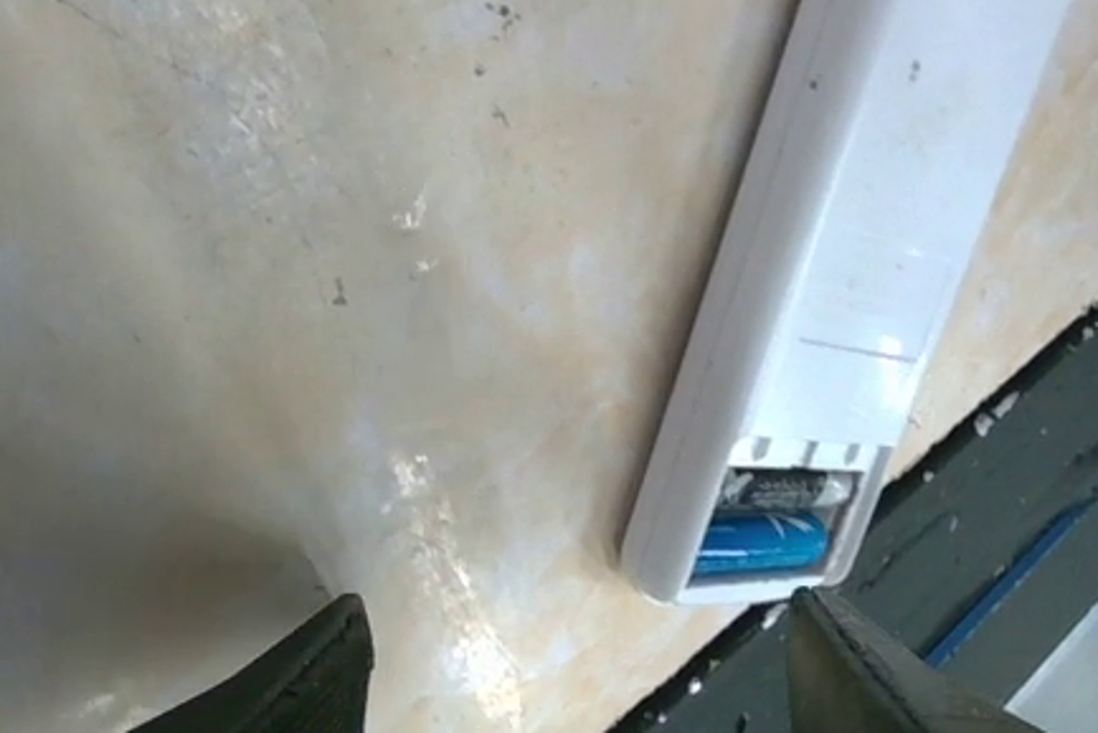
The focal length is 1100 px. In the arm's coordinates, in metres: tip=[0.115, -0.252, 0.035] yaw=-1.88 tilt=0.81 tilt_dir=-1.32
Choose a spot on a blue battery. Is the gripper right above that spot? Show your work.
Blue battery: at (774, 541)
Where the gripper would land: (475, 545)
Offset right in the image ≈ 0.053 m
Offset up in the image ≈ -0.014 m
Image right, in the arm's axes = (cos(yaw), sin(yaw)) = (cos(-1.88), sin(-1.88)) = (-0.304, -0.953)
Image up, in the arm's axes = (-sin(yaw), cos(yaw)) = (0.953, -0.304)
Move = offset right × image right + offset up × image up = 0.053 × (-0.304, -0.953) + (-0.014) × (0.953, -0.304) = (-0.029, -0.046) m
Target = tip + move = (0.115, -0.252) + (-0.029, -0.046) = (0.086, -0.298) m
Length of the move = √((-0.029)² + (-0.046)²) = 0.054 m
Lined up (within 0.02 m)? 0.054 ≥ 0.02, so no
